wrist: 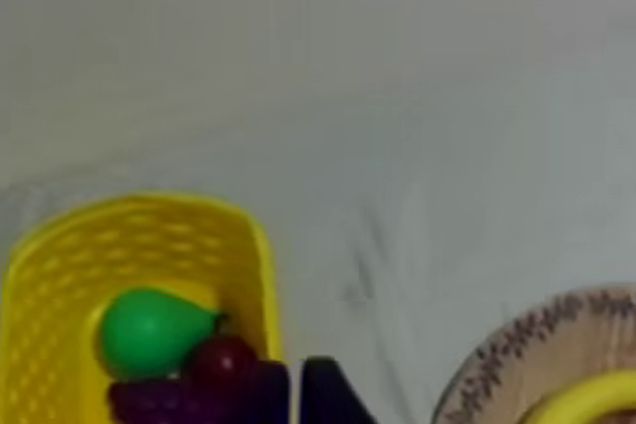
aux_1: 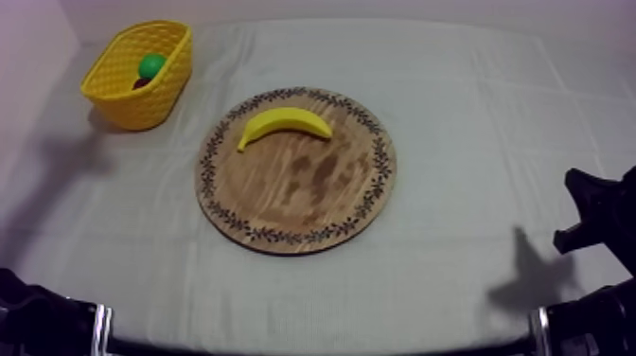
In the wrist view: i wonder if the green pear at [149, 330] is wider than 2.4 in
Yes.
